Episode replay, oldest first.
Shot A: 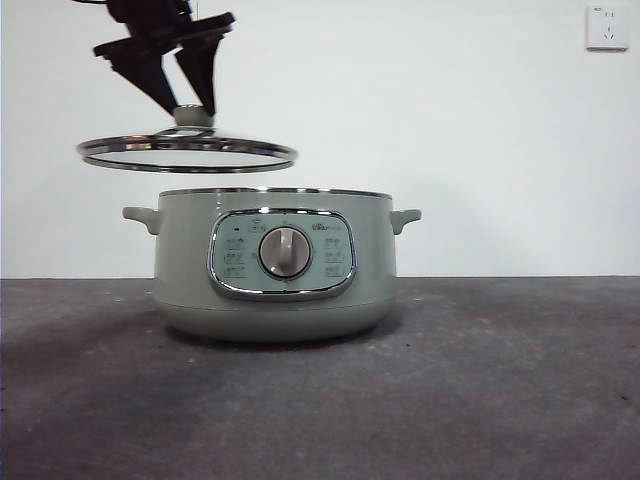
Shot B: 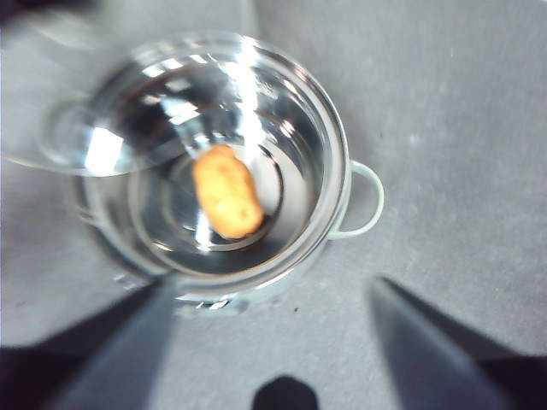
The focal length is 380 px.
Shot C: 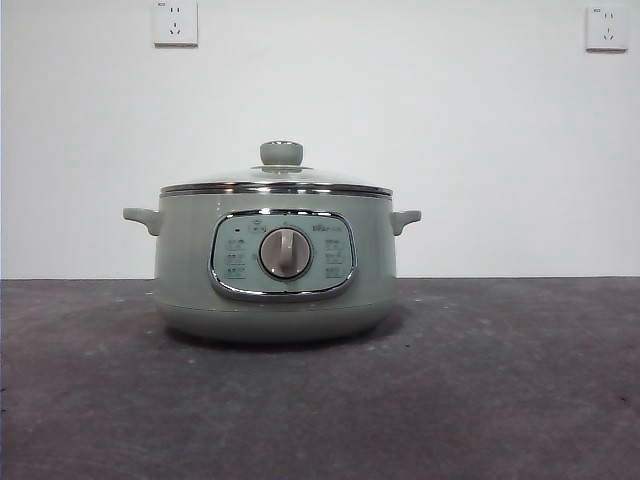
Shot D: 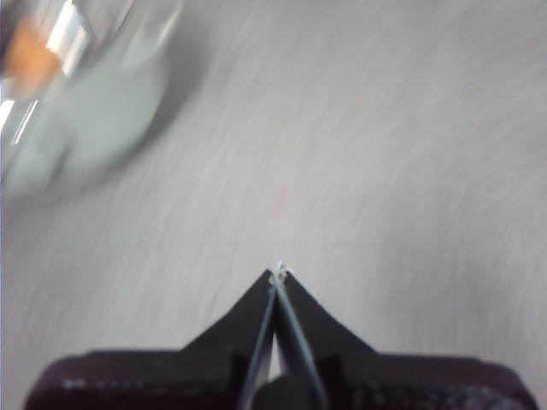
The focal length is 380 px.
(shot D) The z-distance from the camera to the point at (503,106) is 50 cm.
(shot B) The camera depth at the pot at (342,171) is 33 cm.
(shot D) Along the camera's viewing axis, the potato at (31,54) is 38 cm out.
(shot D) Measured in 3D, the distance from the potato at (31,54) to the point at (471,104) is 51 cm.
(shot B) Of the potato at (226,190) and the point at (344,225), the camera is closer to the potato at (226,190).
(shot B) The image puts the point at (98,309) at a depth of 42 cm.
